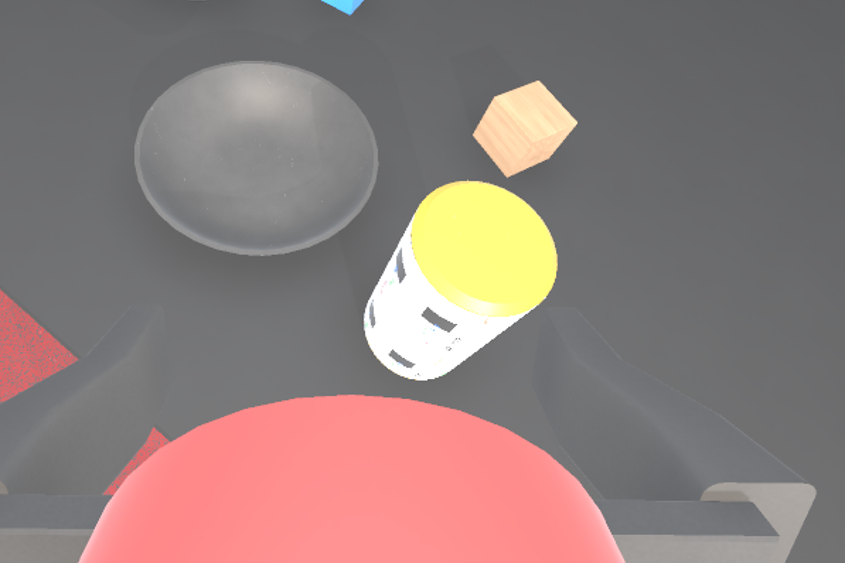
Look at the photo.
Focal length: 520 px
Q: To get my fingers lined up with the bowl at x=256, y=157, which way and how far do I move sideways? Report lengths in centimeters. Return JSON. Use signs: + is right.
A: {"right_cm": -6.8}
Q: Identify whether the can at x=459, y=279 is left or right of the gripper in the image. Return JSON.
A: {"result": "right"}
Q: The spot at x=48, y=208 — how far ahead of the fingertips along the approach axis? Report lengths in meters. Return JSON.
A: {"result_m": 0.202}
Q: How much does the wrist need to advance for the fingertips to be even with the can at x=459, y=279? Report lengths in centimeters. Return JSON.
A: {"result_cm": 8.4}
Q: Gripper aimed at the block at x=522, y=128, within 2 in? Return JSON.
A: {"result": false}
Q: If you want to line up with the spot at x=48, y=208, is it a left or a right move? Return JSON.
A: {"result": "left"}
